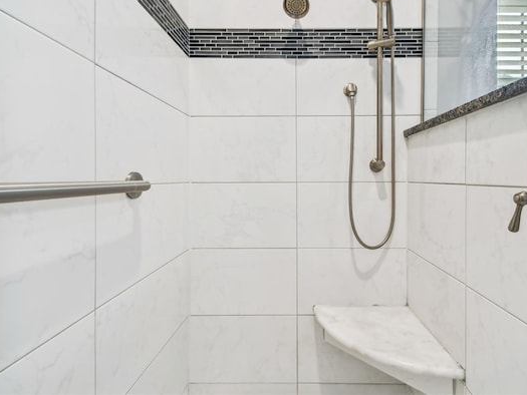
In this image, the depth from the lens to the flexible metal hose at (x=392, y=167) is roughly 159 cm.
